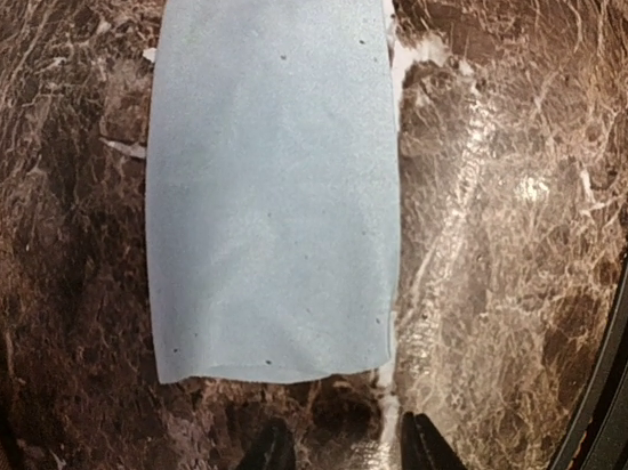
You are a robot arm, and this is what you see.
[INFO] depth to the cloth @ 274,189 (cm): 11
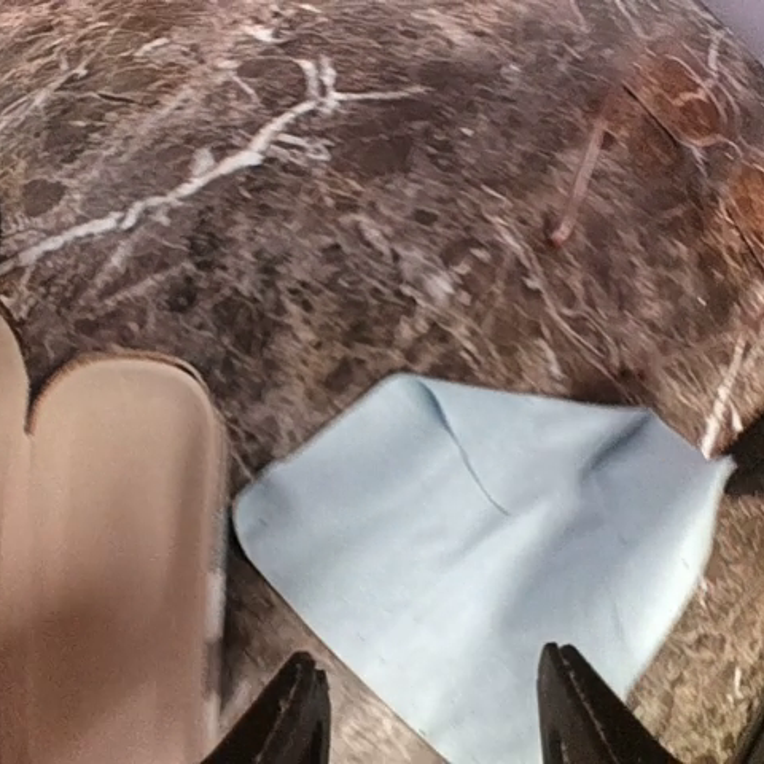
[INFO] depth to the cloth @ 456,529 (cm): 17
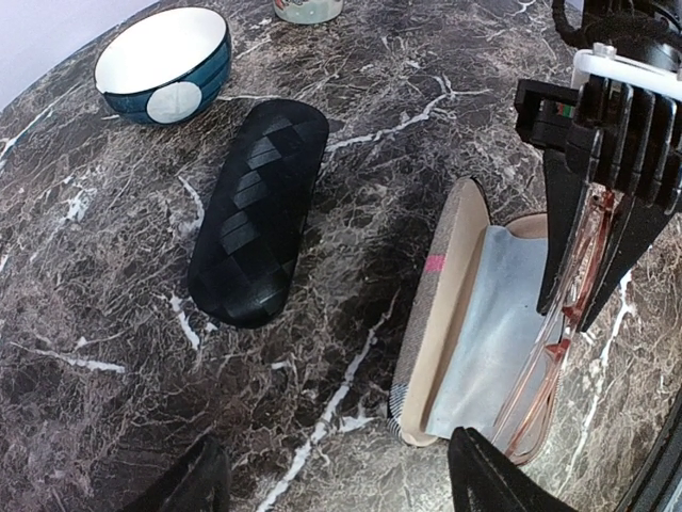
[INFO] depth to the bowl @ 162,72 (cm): 22
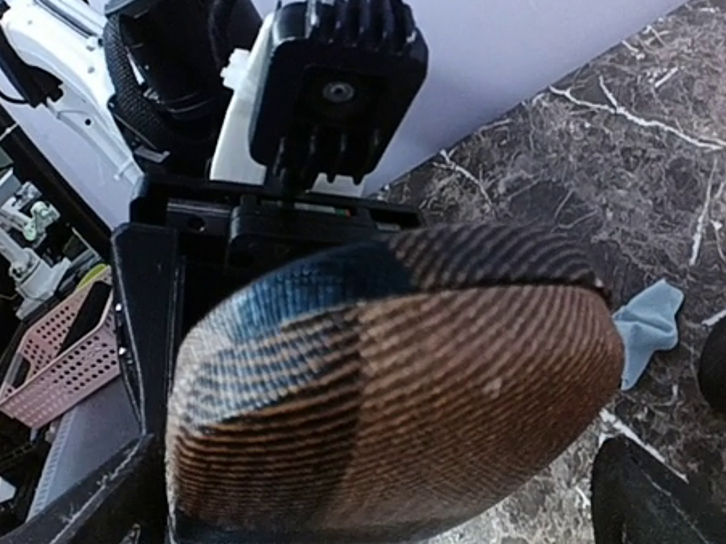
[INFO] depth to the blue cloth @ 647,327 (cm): 32
